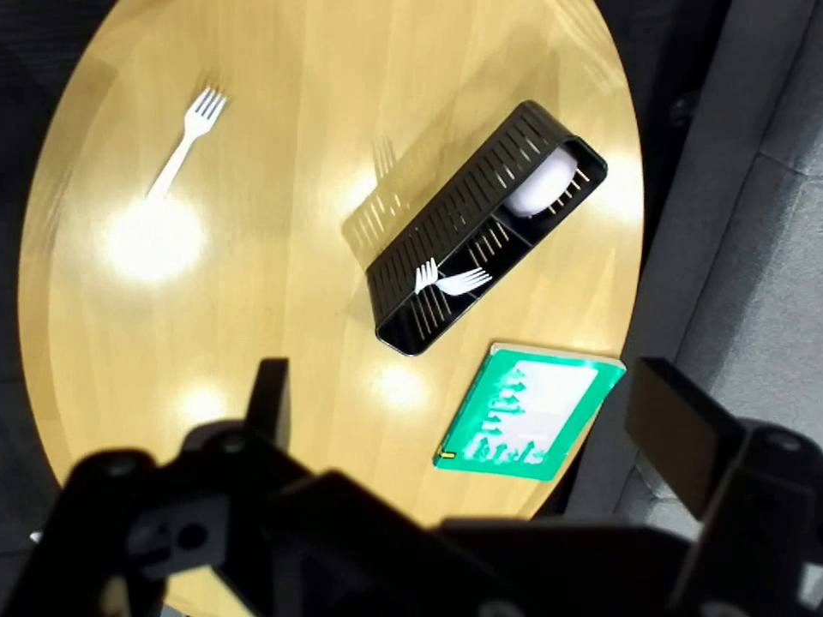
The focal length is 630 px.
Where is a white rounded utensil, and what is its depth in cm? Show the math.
Location: (543, 183)
Endpoints: (516, 215), (573, 157)
Size in pixels = sqrt((573 - 516)**2 + (215 - 157)**2) = 81 px
Real size ~ 7.1 cm
Distance = focal length * real size / size in pixels = 630 * 7.1 / 81 = 55.2 cm
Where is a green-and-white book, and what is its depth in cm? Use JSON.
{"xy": [530, 414], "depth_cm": 88.4}
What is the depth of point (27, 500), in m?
1.565
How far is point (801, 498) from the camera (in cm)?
9.2
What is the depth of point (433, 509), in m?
0.992
